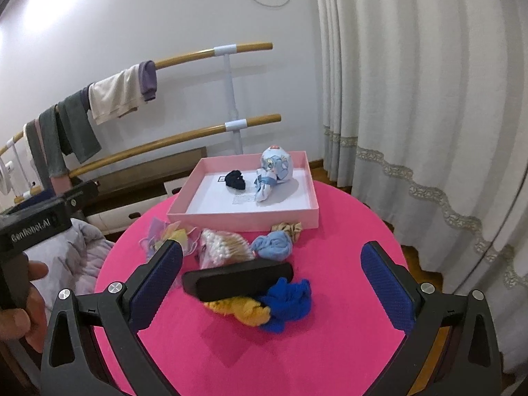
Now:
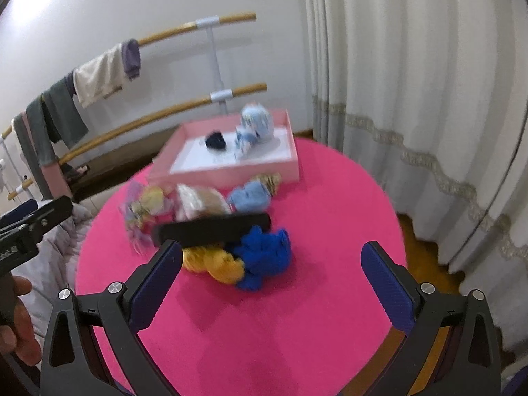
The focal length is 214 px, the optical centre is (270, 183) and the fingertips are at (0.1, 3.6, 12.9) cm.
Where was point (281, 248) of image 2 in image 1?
[304, 297]
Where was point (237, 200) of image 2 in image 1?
[261, 248]
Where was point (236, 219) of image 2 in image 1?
[263, 270]
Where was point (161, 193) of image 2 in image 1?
[184, 233]
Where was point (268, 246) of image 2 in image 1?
[293, 296]
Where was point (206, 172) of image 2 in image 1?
[228, 215]
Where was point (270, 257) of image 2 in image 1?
[294, 306]
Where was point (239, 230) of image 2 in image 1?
[267, 282]
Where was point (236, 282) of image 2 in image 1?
[260, 325]
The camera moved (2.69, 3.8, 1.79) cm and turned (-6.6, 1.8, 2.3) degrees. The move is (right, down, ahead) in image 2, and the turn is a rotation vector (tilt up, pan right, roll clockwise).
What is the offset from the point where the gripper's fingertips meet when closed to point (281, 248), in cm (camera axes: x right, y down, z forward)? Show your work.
In image 1: (304, 297)
Lens distortion: too large to triangulate
Estimated depth ≈ 23.4 cm
Right of the camera ≈ 1.2 cm
Down from the camera ≈ 7.4 cm
From the fingertips = (right, down, depth) - fingertips = (1.2, 7.4, 23.4) - (0.1, 3.6, 12.9) = (1.1, 3.8, 10.5) cm
Between the fingers? no
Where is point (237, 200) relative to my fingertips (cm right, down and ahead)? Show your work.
In image 1: (261, 248)
Lens distortion: too large to triangulate
Estimated depth ≈ 31.2 cm
Right of the camera = (x - centre x) * depth / focal length = (237 - 270) * 31.2 / 214 = -4.8 cm
Down from the camera = (y - centre y) * depth / focal length = (200 - 183) * 31.2 / 214 = 2.5 cm
From the fingertips = (right, down, depth) - fingertips = (-4.8, 2.5, 31.2) - (0.1, 3.6, 12.9) = (-4.9, -1.1, 18.3) cm
Between the fingers? no
